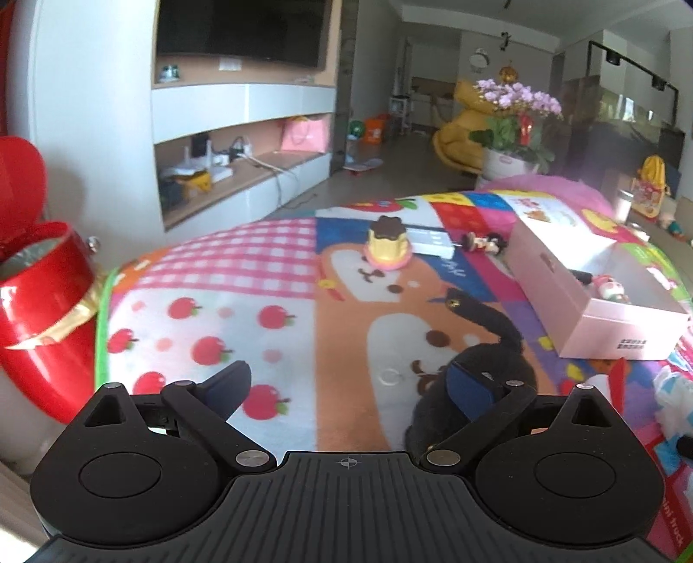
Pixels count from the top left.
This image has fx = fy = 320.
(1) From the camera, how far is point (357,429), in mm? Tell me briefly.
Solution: Point (357,429) sits 192 mm from the camera.
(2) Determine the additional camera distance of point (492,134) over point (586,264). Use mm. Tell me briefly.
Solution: Depth-wise, point (492,134) exceeds point (586,264) by 764 mm.
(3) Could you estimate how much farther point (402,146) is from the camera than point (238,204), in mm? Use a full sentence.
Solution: The depth of point (402,146) exceeds that of point (238,204) by 2544 mm.
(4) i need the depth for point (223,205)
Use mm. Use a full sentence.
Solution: The distance between the camera and point (223,205) comes out to 1308 mm.
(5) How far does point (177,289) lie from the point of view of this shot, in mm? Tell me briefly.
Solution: In camera coordinates, point (177,289) has a depth of 281 mm.
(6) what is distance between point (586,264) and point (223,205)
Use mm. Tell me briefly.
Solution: The estimated distance from point (223,205) to point (586,264) is 1323 mm.
